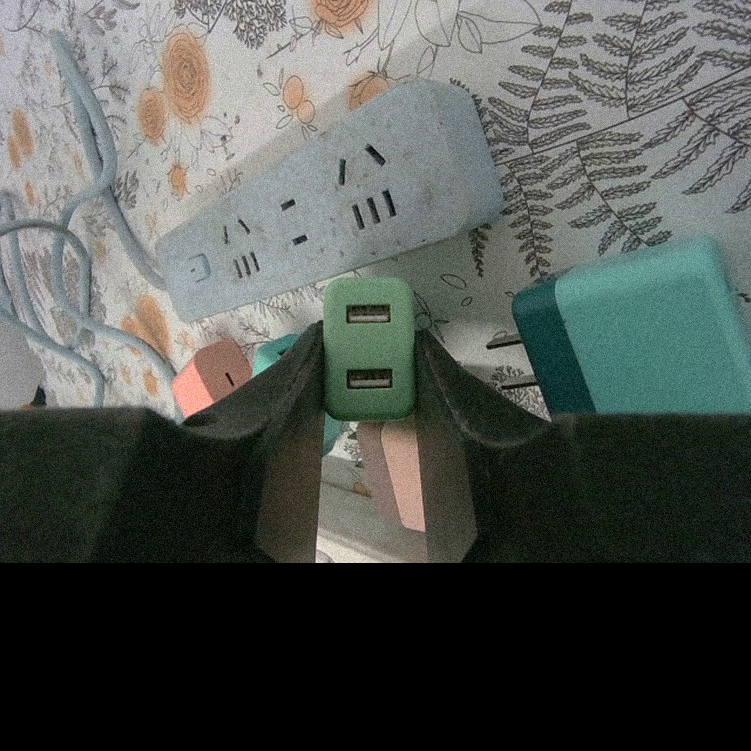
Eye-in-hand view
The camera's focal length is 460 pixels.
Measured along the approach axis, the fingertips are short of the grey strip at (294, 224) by 3 centimeters.
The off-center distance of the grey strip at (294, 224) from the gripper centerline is 3 centimeters to the left.
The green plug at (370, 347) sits 2 centimeters from the gripper's fingertips.
